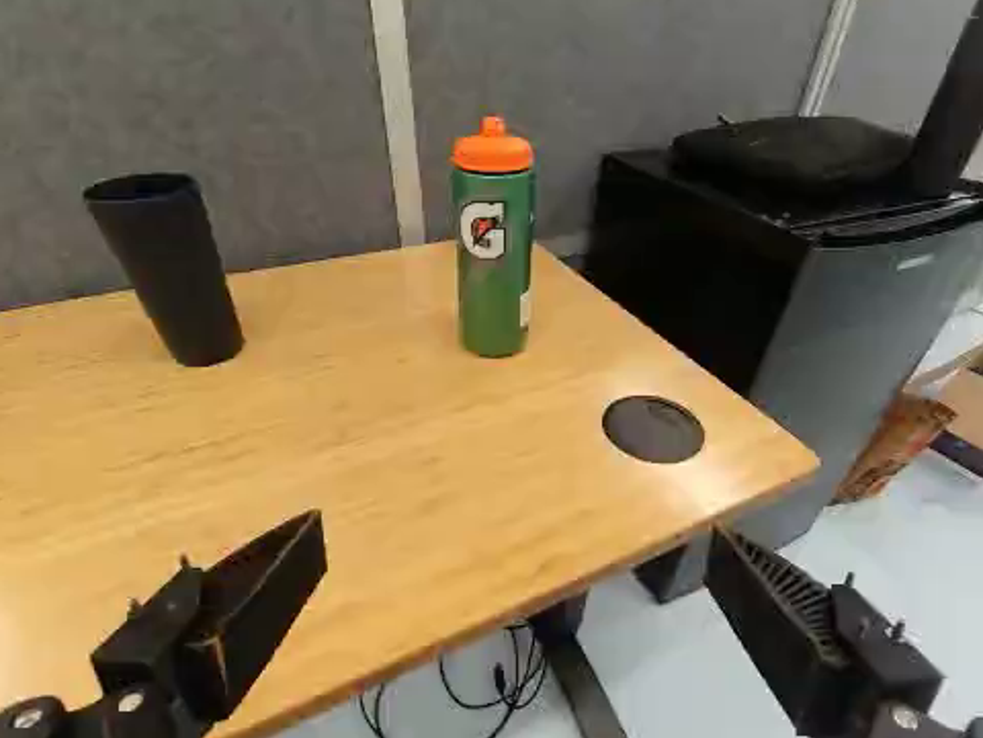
(1) In the photo, does the green bottle at 492,183 lie right or left of the dark round disc at 652,429?
Solution: Left
(2) The green bottle at 492,183 stays put; if you carried the dark cup at 152,216 there, would you move it right or left across the image?
Solution: Right
(3) Is the dark round disc at 652,429 less than 1.8 inches wide from edge to edge? (yes/no)
Solution: No
